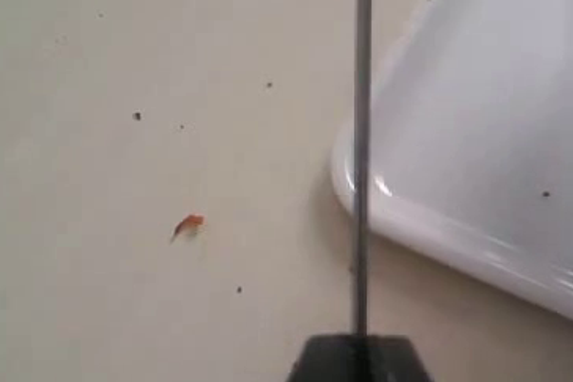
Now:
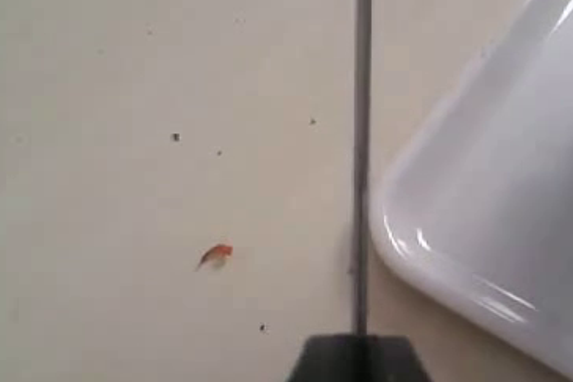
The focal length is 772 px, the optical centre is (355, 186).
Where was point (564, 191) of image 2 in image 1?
[521, 123]
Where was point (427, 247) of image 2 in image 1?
[389, 193]
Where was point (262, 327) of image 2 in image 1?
[238, 290]
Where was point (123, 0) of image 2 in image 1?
out of view
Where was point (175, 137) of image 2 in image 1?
[137, 116]
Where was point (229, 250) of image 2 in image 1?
[200, 220]
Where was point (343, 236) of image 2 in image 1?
[310, 194]
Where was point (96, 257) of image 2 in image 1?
[72, 242]
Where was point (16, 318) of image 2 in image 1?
[1, 310]
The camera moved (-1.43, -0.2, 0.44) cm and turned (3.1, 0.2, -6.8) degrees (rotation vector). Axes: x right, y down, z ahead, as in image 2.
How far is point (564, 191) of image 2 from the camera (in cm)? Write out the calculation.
In image 1: (521, 123)
Lens distortion: small
Without the rotation = (521, 123) rotated by (-3.1, -0.2, 6.8) degrees = (522, 185)
Parallax in x = 522 − 564 = -42 px
Pixels from centre = 522 − 355 = 167 px
Depth = (focal length × move right − pixels from centre × move ahead) / parallax = (772 × (-1.43) − 167 × 0.44) / (-42) = (-1103.96 − 73.48) / (-42) = -1177.44 / (-42) = 28.0 cm
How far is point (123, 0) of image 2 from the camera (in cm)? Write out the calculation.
In image 1: out of view, so can't triangulate
Depth ≈ 34.7 cm
